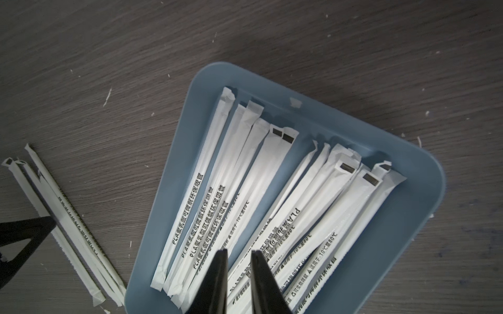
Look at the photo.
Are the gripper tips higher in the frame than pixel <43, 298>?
Yes.
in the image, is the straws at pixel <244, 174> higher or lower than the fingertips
Higher.
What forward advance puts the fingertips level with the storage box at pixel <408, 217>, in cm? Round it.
About 4 cm.
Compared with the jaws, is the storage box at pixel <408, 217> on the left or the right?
Right.
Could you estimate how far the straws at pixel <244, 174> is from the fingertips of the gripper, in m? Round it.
About 0.08 m.
